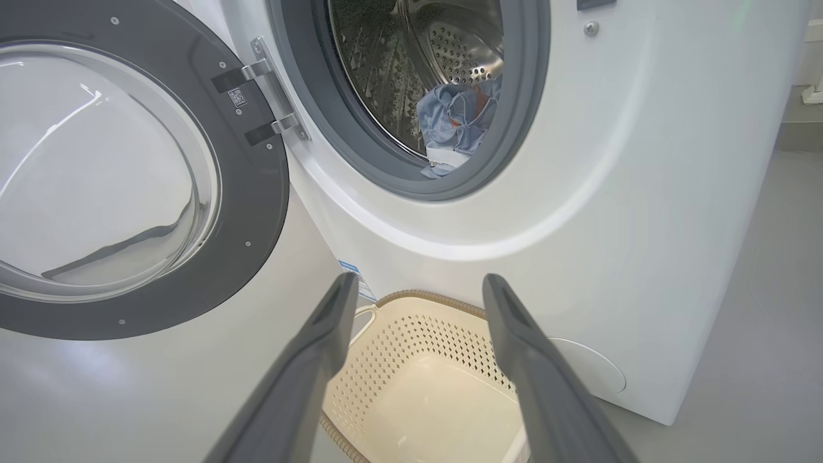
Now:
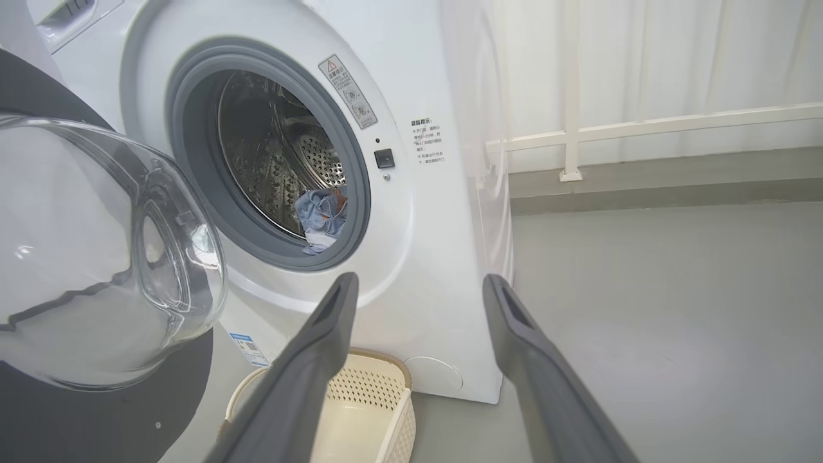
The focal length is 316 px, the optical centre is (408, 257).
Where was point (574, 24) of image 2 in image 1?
out of view
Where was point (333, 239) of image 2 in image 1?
[465, 157]
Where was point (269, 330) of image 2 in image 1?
[376, 265]
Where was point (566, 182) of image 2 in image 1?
[812, 106]
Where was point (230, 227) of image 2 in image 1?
[340, 139]
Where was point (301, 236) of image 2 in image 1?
[420, 154]
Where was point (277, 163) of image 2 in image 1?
[399, 62]
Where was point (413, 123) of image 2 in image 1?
out of view
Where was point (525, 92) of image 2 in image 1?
out of view
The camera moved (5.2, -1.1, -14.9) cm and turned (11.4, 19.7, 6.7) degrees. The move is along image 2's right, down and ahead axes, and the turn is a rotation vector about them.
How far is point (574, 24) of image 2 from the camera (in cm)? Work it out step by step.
Same point in image 1: out of view, so can't triangulate
Depth ≈ 97.4 cm
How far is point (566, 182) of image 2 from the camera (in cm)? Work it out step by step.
Same point in image 1: (812, 106)
Lens distortion: too large to triangulate
Depth ≈ 116.8 cm
